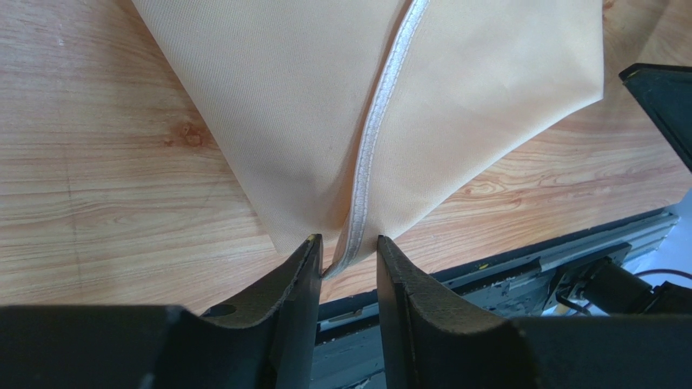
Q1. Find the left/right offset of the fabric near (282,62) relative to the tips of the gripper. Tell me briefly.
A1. Estimate: 0.026 meters to the left.

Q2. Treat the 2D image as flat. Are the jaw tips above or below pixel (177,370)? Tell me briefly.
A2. In the 2D image, the jaw tips are above pixel (177,370).

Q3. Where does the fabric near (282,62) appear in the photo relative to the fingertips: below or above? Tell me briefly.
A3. The fabric near (282,62) appears above the fingertips in the photo.

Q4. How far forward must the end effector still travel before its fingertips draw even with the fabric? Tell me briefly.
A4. Something like 0.045 meters.

